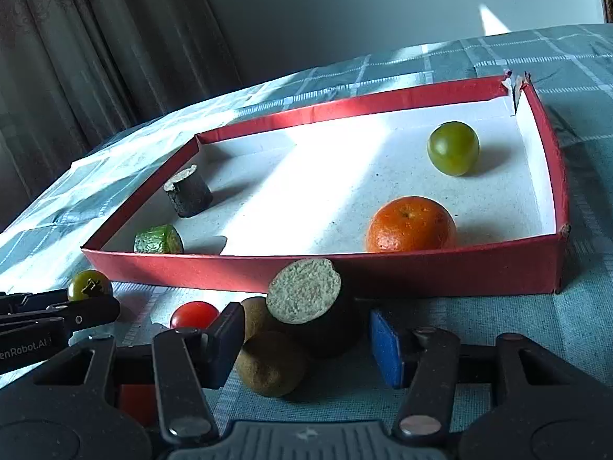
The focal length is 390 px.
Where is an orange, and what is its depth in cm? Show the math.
Location: (410, 225)
Opposite edges: (369, 226), (454, 222)
Size in the image = sqrt((454 - 369)**2 + (226 - 222)**2) = 85 px
True size ~ 4.0 cm
Distance = focal length * true size / size in the image = 390 * 4.0 / 85 = 18.4 cm
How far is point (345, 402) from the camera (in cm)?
14.5
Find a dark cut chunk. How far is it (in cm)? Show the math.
Location: (187, 192)
Opposite edges: (177, 173), (199, 213)
Size in the image = sqrt((199 - 177)**2 + (213 - 173)**2) = 46 px
True size ~ 3.8 cm
Distance = focal length * true size / size in the image = 390 * 3.8 / 46 = 32.2 cm
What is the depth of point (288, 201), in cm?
28.6
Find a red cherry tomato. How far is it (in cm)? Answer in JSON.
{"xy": [193, 316], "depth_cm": 18.9}
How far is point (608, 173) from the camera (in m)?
0.188
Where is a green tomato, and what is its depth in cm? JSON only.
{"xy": [453, 148], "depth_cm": 22.7}
